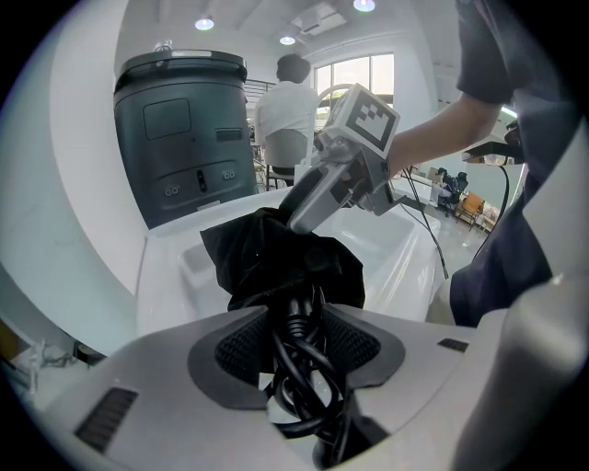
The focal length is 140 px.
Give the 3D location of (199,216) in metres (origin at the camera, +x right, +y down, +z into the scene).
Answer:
(-0.242, -0.053, 0.317)

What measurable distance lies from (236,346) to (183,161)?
57.7 cm

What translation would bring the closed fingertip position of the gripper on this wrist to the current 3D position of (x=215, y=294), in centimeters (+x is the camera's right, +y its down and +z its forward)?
(-14.9, 5.2, 11.4)

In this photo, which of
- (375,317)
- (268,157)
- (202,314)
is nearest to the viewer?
(375,317)

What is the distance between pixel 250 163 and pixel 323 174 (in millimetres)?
543

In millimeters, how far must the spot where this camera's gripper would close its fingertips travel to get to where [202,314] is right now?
184

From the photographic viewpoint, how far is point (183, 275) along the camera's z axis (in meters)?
0.21

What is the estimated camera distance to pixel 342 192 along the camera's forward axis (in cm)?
15.6

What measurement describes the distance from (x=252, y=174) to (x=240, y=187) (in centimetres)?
8.7

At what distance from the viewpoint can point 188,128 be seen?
0.34m

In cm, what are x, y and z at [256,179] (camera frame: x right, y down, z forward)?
(-18.1, -28.2, 64.2)

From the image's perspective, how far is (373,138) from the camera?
0.371 feet

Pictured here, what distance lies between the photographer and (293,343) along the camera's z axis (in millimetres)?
96

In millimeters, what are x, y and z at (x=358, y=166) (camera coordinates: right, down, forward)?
(71, -78, 135)

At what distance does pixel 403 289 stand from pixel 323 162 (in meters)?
0.23

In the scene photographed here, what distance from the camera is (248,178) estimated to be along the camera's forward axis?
0.60 metres

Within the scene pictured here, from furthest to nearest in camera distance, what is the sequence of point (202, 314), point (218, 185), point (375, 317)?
1. point (218, 185)
2. point (202, 314)
3. point (375, 317)

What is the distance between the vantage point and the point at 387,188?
167 millimetres

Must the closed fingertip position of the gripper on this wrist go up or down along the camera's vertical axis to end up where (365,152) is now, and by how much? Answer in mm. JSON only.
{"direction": "up", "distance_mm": 142}

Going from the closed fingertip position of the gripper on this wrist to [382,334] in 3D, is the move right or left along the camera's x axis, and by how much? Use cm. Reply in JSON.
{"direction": "right", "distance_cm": 3.9}

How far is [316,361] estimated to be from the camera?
0.08 m

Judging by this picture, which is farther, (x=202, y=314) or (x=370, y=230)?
(x=370, y=230)

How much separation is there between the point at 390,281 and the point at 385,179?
0.16 m

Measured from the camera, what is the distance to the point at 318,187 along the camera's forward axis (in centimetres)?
15.7

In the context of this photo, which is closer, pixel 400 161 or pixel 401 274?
pixel 400 161

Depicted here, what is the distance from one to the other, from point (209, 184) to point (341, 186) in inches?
21.06
